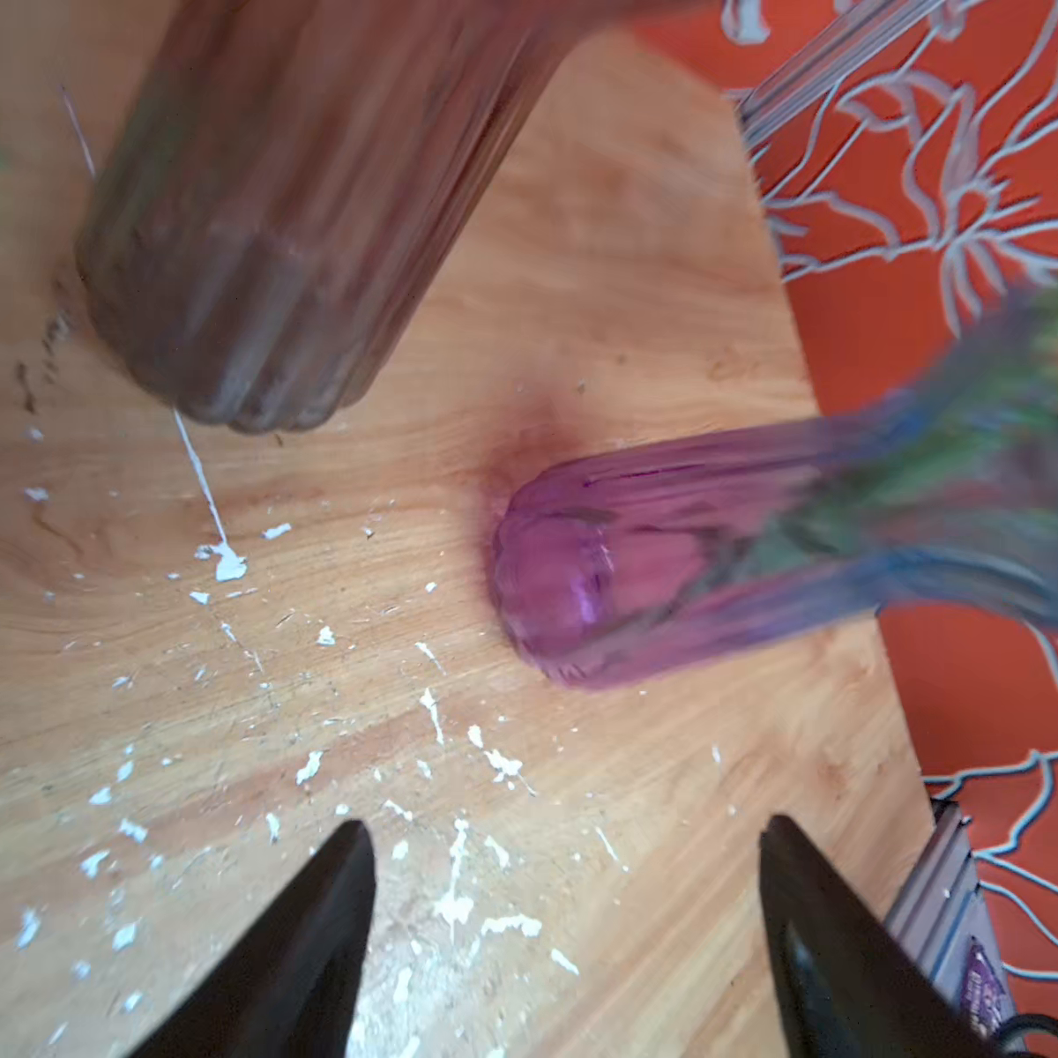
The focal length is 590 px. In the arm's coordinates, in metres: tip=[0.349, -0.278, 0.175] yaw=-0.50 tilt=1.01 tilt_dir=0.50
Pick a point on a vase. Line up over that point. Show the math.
Vase: at (675, 553)
Going straight down, the gripper lands at: (257, 786)
Offset right in the picture ≈ 0.114 m
Offset up in the picture ≈ 0.078 m
Picture right, in the arm's axes = (cos(yaw), sin(yaw)) = (cos(-0.50), sin(-0.50)) = (0.878, -0.479)
Picture up, in the arm's axes = (-sin(yaw), cos(yaw)) = (0.479, 0.878)
Move = offset right × picture right + offset up × picture up = 0.114 × (0.878, -0.479) + 0.078 × (0.479, 0.878) = (0.137, 0.014) m
Goal = tip + move = (0.349, -0.278) + (0.137, 0.014) = (0.486, -0.264) m
Distance to move = √(0.137² + 0.014²) = 0.138 m
Already lined up (within 0.02 m)? 0.138 ≥ 0.02, so no
